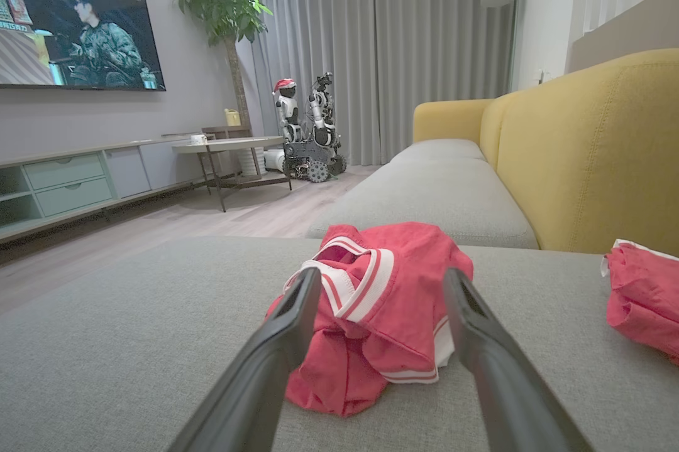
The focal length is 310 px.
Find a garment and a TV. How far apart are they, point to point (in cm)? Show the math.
Garment: pixel (381, 343), depth: about 23.4 cm
TV: pixel (68, 44), depth: about 183.2 cm
Difference across the image: about 240.2 cm
Depth difference = 183.2 - 23.4 = 159.8 cm
Straight-line distance = sqrt(difference across the image^2 + depth difference^2) = sqrt(240.2^2 + 159.8^2) = 288.5 cm
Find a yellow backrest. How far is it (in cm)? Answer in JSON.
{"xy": [635, 148], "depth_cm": 49.9}
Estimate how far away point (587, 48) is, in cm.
131.7
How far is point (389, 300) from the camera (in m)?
0.23
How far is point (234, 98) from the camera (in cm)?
346.2
